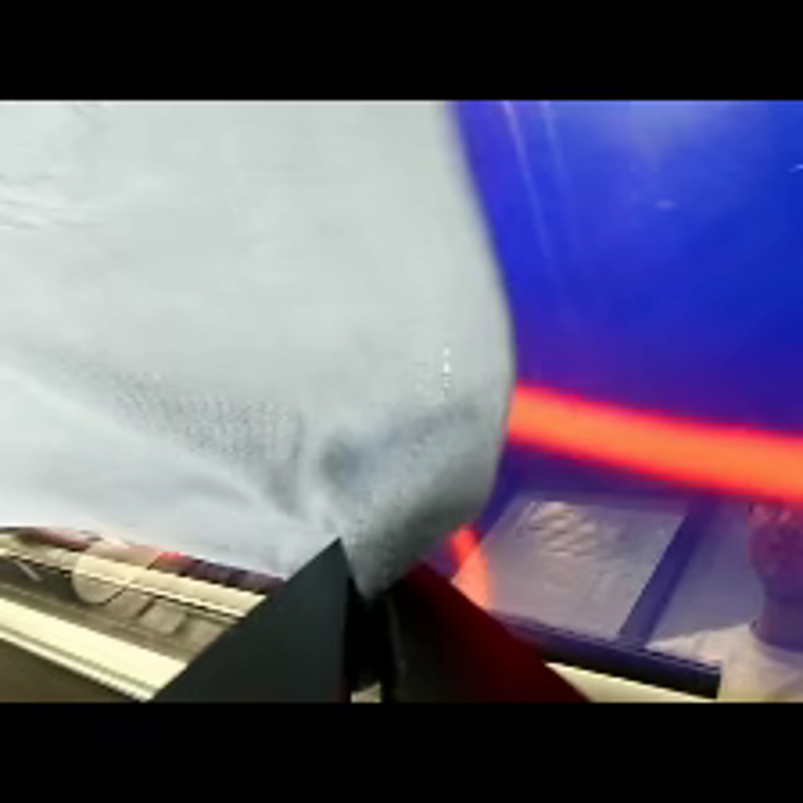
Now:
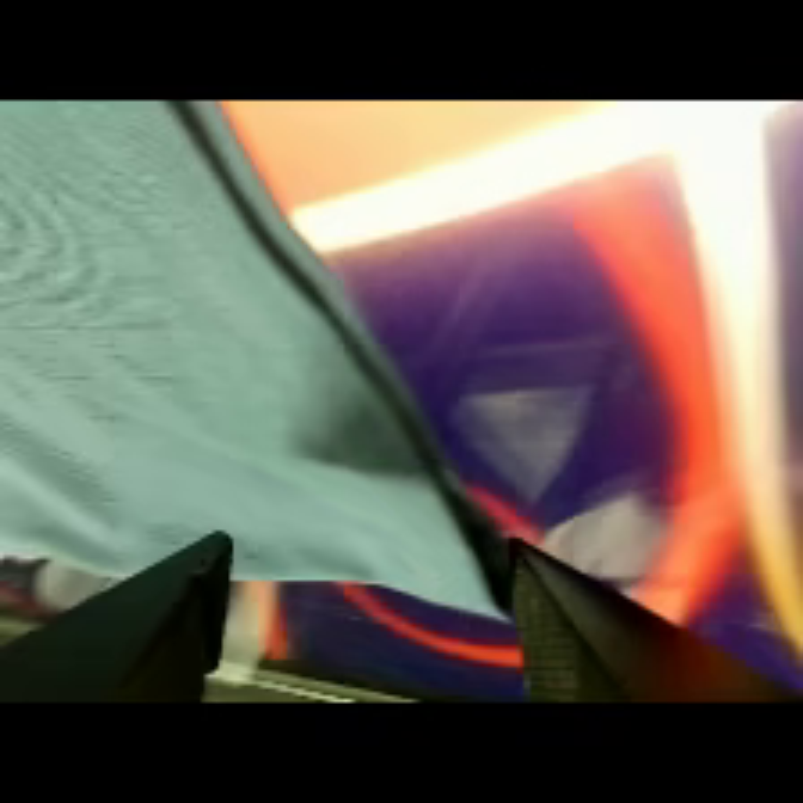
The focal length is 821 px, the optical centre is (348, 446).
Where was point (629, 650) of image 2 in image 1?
on the gripper
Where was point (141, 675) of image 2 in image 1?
on the gripper
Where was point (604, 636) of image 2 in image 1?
on the gripper
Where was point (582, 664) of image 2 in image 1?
on the gripper
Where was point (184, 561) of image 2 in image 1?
on the gripper
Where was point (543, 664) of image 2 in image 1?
on the gripper
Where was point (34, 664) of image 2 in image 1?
on the gripper
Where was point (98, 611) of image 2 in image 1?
on the gripper
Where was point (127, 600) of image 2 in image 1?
on the gripper
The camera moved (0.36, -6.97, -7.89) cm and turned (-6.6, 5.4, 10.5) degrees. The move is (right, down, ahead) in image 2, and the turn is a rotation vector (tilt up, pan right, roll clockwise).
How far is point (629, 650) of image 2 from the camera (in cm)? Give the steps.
Same point in image 1: it moves with the camera, so can't triangulate
Depth by eye ≈ 11.4 cm
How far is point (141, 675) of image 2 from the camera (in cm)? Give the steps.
Same point in image 1: it moves with the camera, so can't triangulate
Depth by eye ≈ 11.9 cm
